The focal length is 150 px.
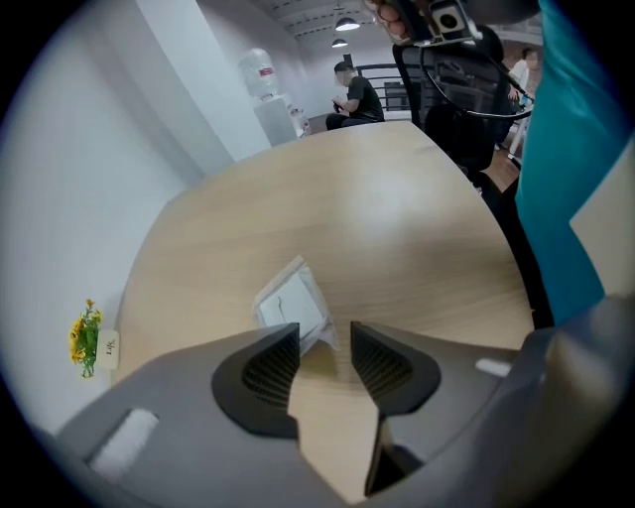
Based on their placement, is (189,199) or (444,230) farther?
(189,199)

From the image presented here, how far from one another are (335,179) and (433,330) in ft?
0.574

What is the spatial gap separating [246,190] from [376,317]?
0.253m

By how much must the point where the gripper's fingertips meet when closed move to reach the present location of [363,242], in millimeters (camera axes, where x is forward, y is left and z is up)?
(10, -28, 62)

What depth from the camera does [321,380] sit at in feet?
0.266

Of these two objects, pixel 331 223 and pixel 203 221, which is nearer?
pixel 331 223

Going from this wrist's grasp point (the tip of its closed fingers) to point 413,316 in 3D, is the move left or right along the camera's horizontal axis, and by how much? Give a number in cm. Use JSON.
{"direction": "right", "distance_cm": 5.4}

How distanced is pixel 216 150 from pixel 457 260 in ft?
3.282

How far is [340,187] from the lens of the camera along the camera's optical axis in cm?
15.9

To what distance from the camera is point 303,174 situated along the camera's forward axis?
0.194 metres

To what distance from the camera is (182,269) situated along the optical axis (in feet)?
0.598

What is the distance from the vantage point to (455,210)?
0.107 metres

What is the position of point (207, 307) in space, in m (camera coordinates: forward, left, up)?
(0.135, 0.120, -0.059)

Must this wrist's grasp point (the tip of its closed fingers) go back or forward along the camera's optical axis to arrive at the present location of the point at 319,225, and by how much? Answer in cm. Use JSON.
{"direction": "forward", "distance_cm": 3.1}

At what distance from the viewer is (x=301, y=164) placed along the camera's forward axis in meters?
0.212

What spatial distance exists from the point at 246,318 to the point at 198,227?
0.207 m

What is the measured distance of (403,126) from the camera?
0.662 ft

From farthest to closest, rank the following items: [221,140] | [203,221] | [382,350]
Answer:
[221,140]
[203,221]
[382,350]

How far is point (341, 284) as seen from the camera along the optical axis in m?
0.109

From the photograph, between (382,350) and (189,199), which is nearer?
(382,350)

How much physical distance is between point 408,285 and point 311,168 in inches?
7.54

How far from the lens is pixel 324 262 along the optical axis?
0.122m

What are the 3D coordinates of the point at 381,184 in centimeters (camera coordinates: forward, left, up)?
(14.5, -6.6, 7.3)

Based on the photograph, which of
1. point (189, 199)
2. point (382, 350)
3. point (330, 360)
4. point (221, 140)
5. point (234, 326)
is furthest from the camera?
point (221, 140)

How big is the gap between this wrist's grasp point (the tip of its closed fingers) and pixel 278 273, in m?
0.060

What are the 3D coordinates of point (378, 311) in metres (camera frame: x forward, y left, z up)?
(0.093, -0.040, -0.039)

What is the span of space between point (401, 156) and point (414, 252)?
0.141m
